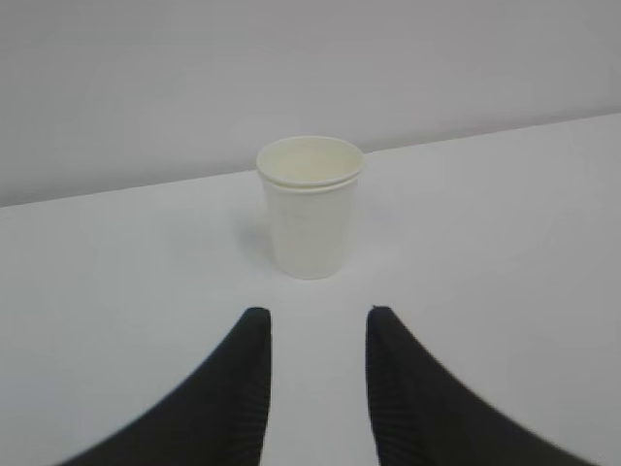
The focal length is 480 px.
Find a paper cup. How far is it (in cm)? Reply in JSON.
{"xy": [309, 208], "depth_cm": 30.5}
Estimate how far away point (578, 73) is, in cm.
59.3
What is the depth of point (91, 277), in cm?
34.7
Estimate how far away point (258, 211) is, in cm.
42.6
